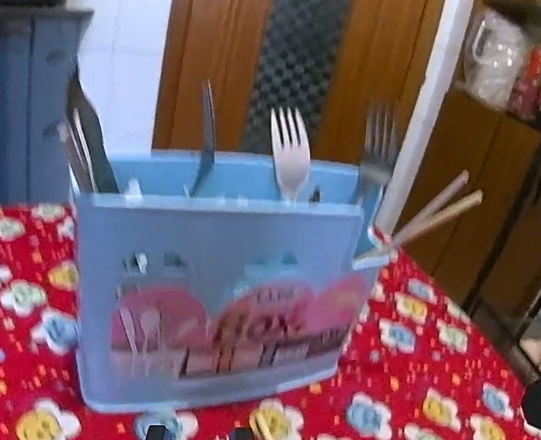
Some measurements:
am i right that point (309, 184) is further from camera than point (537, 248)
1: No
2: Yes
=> 1
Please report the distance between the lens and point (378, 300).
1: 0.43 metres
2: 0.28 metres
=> 1
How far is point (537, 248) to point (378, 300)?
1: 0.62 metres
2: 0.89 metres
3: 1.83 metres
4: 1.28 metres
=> 1
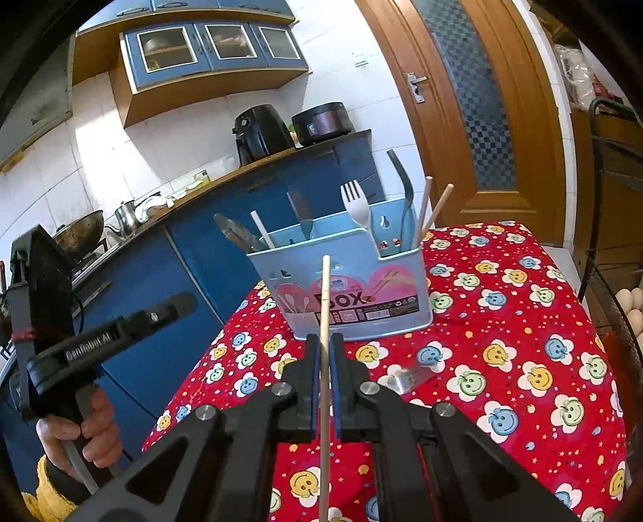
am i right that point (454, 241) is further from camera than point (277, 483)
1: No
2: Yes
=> 2
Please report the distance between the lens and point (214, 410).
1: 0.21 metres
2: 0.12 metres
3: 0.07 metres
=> 3
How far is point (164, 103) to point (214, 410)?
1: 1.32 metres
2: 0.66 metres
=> 1
